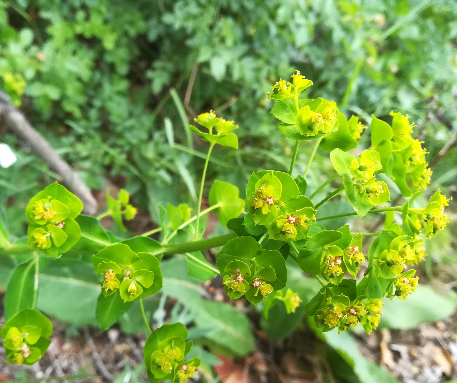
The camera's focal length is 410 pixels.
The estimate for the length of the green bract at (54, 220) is 2.5 cm.
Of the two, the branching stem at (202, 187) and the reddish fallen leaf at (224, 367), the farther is the reddish fallen leaf.
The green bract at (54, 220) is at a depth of 14.1 cm.
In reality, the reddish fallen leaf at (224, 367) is 1.8 cm wide.
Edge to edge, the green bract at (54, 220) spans 1.7 cm.
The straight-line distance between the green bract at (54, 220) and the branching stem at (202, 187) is 5.4 cm.
